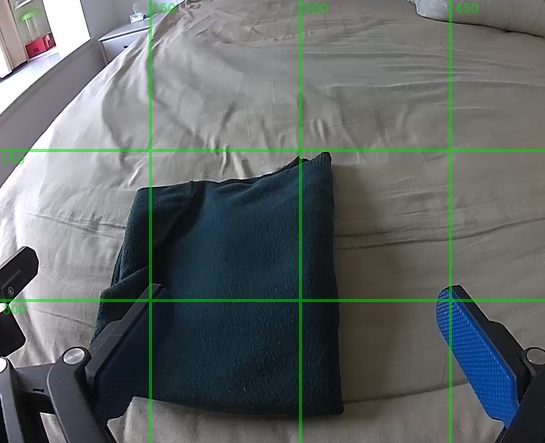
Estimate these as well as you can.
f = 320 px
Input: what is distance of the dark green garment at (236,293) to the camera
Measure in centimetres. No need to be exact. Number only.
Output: 29
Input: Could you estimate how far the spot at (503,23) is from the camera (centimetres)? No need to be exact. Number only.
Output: 85
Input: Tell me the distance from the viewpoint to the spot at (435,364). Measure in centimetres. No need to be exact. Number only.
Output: 26
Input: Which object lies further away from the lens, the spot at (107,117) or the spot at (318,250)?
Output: spot at (107,117)
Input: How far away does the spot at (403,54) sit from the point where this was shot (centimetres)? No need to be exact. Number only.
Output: 72
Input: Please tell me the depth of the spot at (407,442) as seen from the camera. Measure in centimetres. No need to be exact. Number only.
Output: 21
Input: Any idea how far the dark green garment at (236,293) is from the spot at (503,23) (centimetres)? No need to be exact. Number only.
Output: 141
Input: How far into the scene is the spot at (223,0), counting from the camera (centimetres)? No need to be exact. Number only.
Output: 148
